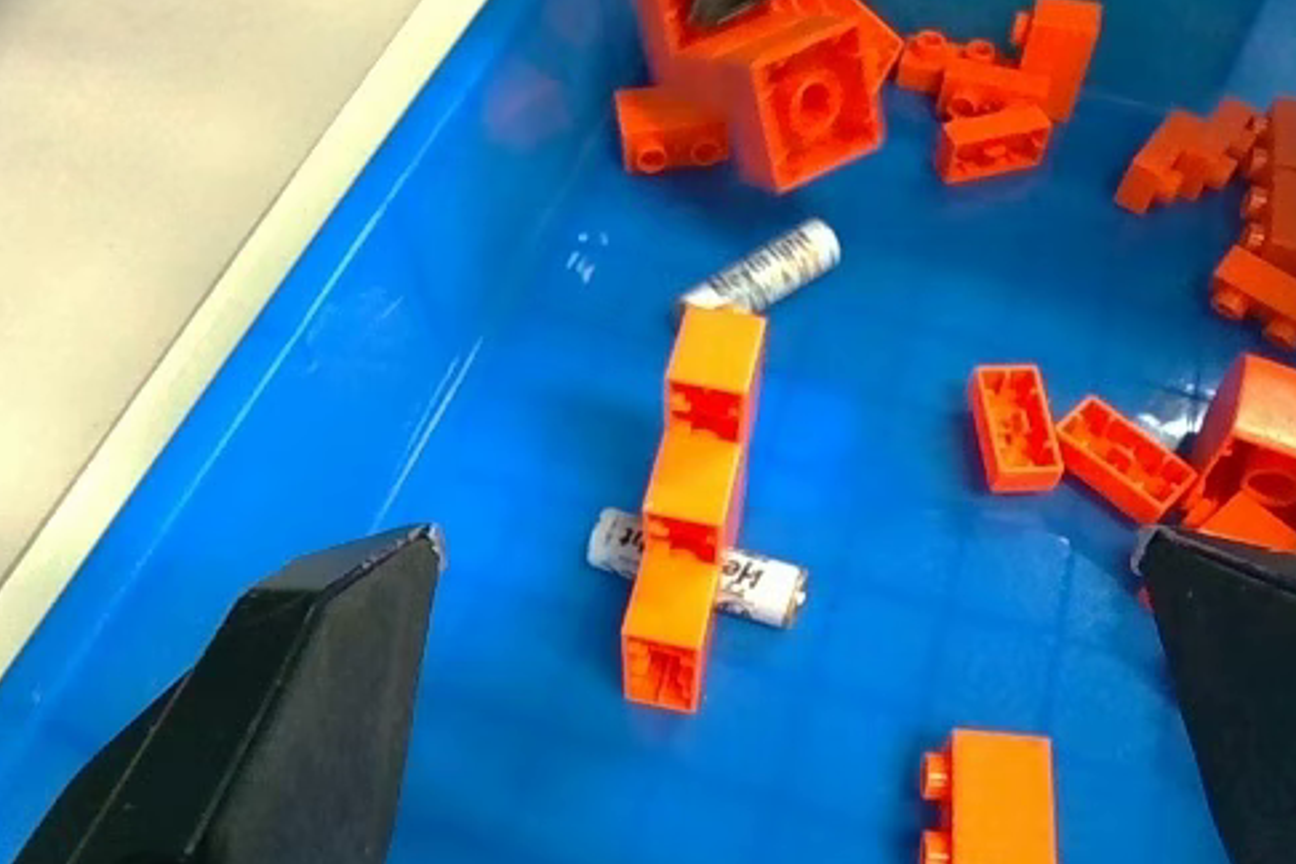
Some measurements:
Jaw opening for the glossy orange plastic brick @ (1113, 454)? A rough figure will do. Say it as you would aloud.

two centimetres

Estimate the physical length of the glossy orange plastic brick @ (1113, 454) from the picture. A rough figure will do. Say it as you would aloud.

three centimetres

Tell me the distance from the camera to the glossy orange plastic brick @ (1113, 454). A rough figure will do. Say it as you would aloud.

twenty-three centimetres

